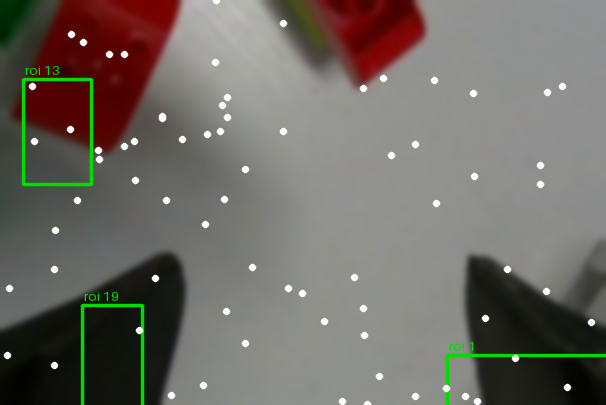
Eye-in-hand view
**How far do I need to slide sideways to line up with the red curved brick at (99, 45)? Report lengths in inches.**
left 2.7

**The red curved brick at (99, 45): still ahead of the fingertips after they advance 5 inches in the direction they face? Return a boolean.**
false

